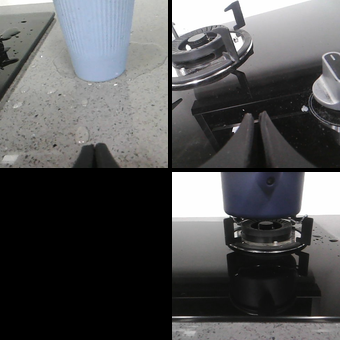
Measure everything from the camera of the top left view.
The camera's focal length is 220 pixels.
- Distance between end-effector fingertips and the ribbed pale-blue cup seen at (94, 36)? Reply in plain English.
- 11 cm in a straight line.
